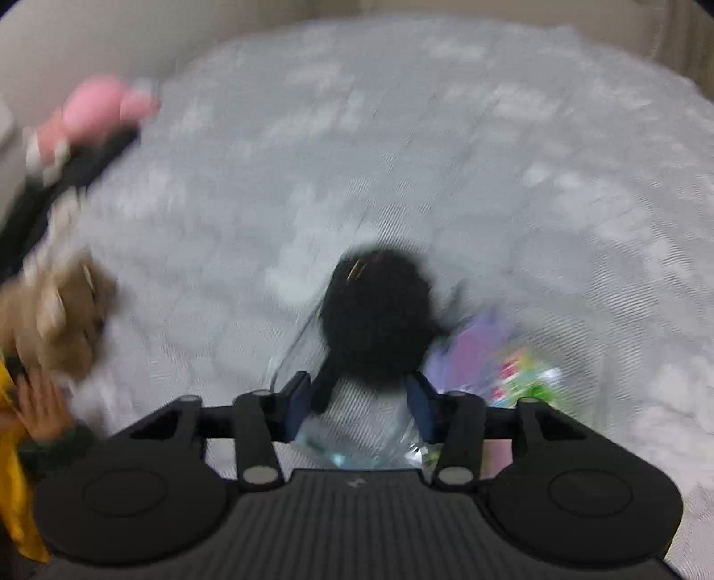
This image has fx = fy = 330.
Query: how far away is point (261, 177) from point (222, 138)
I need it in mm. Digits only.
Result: 182
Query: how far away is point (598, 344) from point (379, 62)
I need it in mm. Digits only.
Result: 617
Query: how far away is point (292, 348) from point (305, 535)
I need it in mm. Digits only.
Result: 217
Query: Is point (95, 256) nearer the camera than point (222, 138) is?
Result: Yes
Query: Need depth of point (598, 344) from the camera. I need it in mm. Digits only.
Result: 203
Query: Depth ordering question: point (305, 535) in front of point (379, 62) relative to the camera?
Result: Yes
